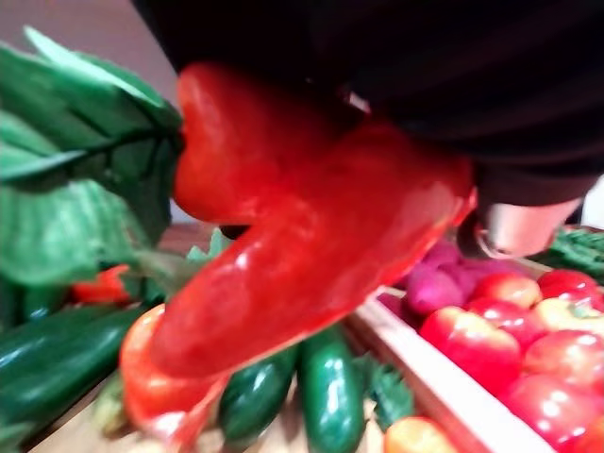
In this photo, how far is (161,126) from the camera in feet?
0.262

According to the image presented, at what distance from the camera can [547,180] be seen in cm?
7.0

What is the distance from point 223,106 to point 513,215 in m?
0.090

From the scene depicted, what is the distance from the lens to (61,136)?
7.4cm

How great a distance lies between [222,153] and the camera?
72 mm

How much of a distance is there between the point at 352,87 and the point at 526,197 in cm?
5.8

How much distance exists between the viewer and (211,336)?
7.1 centimetres

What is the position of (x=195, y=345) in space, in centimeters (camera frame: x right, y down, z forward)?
(-2.9, 2.8, 7.2)

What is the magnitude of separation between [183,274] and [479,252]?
4.43 inches

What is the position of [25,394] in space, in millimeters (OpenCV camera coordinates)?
(-144, 81, 142)

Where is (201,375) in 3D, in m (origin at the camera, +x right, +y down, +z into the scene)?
(-0.029, 0.037, 0.076)

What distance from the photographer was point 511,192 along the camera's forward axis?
7.9cm

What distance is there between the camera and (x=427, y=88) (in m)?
0.054

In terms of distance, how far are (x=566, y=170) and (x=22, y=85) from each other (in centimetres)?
13.2

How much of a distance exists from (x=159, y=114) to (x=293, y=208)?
45mm

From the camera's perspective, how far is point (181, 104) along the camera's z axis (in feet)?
0.242

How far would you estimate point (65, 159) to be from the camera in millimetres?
75

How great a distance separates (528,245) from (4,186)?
0.546 ft
